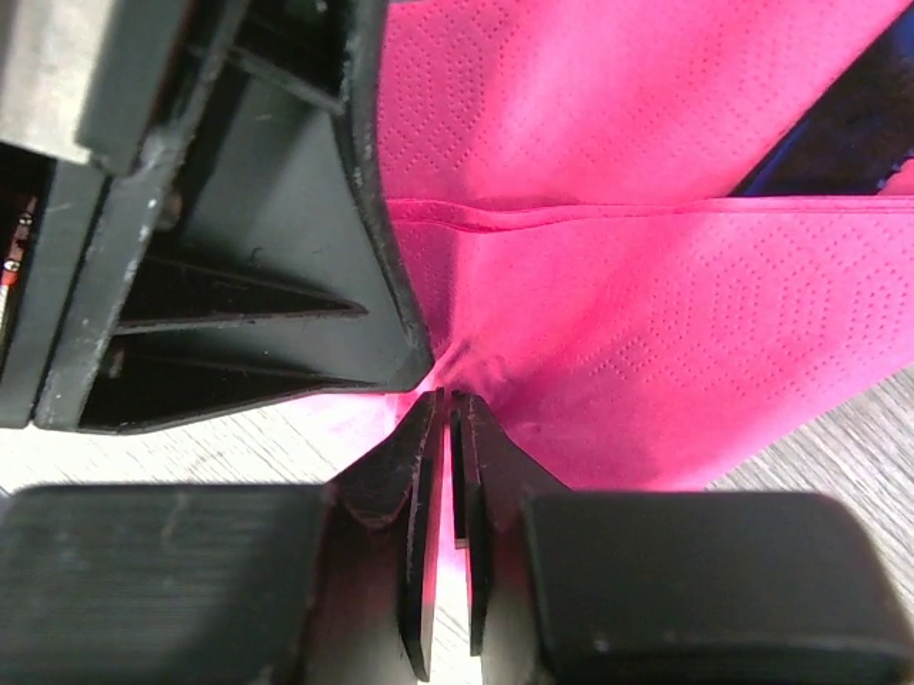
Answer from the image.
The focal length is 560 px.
Question: With 12 o'clock as straight ahead, which is closer to the direction of the napkin seen at x=643, y=328 for a viewer in front of the camera looking back at it: 9 o'clock or 3 o'clock?
Answer: 9 o'clock

Question: To find the napkin seen at x=643, y=328 in a copy of this photo flipped top-to-bottom, should you look on the left or right?
Answer: right

Question: In a left-right flipped copy of this image, is the dark handle seen at x=857, y=136 to the left or right of the gripper?
Answer: left

